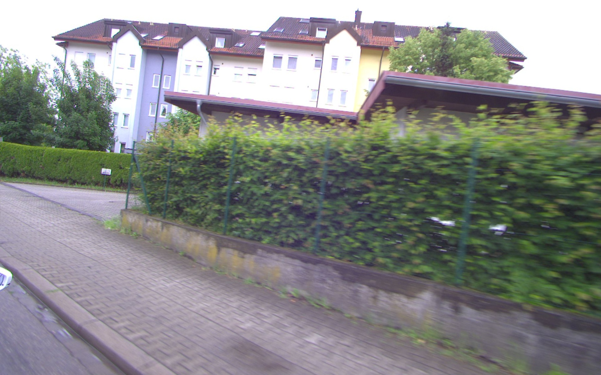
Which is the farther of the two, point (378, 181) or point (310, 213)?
point (310, 213)

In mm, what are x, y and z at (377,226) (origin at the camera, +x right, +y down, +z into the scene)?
(991, 384, 4080)

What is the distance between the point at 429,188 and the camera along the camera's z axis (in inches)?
147

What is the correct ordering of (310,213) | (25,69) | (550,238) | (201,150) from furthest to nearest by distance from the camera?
(25,69) → (201,150) → (310,213) → (550,238)

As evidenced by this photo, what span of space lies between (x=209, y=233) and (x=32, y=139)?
94.3ft

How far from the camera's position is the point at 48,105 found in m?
26.0

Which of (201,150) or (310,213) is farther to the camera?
(201,150)

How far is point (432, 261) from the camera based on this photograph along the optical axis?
382 cm

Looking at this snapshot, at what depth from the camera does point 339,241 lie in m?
4.40

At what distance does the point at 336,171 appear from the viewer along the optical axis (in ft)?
14.4

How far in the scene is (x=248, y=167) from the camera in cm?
516

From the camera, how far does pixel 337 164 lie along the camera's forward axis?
4390mm

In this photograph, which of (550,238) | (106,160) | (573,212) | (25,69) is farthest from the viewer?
(25,69)

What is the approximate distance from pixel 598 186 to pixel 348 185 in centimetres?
259

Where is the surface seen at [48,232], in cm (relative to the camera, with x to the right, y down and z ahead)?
(-535, 73, 653)

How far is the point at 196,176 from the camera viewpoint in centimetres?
590

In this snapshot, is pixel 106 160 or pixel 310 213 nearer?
pixel 310 213

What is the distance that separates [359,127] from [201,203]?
341cm

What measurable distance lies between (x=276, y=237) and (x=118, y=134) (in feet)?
104

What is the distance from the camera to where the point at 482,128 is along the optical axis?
3.55 m

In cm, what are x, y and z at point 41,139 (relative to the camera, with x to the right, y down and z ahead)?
(-2223, -466, 2635)

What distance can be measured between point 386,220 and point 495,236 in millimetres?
1229

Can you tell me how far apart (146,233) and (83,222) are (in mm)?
2420
